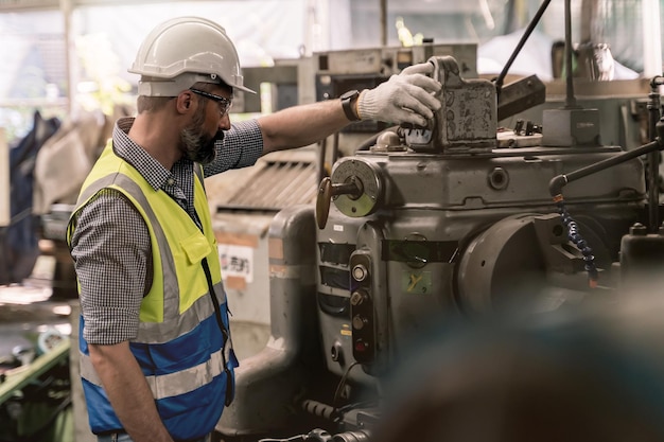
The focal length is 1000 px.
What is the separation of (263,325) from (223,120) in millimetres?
1798

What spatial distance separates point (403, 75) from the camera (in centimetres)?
265

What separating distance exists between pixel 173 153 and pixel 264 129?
19.8 inches

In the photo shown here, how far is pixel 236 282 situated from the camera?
4.33m

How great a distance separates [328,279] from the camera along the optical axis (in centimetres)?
298

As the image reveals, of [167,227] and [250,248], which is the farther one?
[250,248]

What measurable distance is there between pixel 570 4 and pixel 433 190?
2.03 feet

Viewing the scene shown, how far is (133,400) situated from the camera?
2.28 metres

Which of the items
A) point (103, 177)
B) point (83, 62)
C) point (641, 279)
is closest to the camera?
point (641, 279)

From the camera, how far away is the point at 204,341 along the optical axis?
2.45m

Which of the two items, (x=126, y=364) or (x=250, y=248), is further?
(x=250, y=248)

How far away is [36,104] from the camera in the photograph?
32.0 feet

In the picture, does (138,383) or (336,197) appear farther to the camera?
(336,197)

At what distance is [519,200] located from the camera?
2633mm

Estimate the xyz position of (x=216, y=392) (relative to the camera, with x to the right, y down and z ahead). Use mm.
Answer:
(-289, 432, 2521)

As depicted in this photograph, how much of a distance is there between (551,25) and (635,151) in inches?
134

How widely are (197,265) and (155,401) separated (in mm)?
338

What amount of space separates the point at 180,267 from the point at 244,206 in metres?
2.14

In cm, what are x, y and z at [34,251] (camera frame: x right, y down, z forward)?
(-254, 26, 856)

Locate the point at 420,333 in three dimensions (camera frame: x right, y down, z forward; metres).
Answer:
(0.23, 0.29, 2.62)

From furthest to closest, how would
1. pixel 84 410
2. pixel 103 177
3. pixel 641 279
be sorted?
pixel 84 410 → pixel 103 177 → pixel 641 279

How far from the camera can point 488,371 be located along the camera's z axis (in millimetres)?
1221

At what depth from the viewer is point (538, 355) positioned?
4.09 feet
